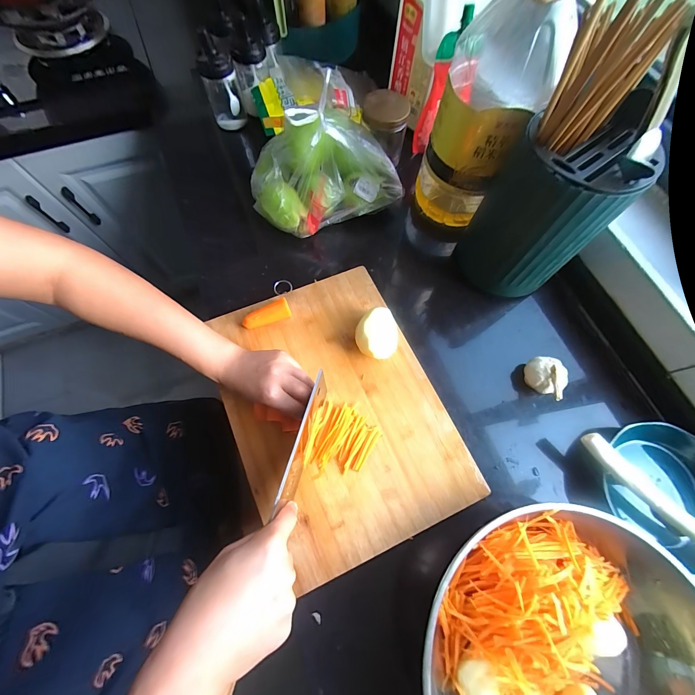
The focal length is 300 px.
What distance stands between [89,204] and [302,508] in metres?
0.89

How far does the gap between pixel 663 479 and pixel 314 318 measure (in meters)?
0.53

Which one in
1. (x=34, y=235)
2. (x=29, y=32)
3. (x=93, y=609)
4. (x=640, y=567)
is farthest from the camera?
(x=29, y=32)

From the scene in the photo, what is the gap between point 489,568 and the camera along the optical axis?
33.6 centimetres

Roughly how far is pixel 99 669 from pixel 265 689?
1.51 metres

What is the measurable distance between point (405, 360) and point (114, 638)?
1.537 ft

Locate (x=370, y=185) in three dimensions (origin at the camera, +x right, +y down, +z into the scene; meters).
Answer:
(0.038, -0.264, 0.494)

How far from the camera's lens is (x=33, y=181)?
667 mm

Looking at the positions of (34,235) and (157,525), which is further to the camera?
(157,525)

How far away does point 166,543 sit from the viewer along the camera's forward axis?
424 mm

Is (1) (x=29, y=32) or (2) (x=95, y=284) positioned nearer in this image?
(2) (x=95, y=284)

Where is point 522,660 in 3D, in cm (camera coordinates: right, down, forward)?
(17.2, 30.7, 29.8)

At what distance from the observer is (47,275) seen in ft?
0.94

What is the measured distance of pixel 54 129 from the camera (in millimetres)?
624

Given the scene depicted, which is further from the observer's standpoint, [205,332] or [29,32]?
[29,32]

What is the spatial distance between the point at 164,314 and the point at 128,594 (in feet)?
1.07

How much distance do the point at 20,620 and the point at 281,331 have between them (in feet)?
1.21

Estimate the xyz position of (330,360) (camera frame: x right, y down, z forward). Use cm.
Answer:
(-2.5, 1.8, 44.0)

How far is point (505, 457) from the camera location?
16.69 inches

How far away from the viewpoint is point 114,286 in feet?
1.07

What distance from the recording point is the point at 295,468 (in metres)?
0.38

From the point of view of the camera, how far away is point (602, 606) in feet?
1.05

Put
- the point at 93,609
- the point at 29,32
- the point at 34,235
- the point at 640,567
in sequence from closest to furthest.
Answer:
the point at 34,235 → the point at 93,609 → the point at 640,567 → the point at 29,32
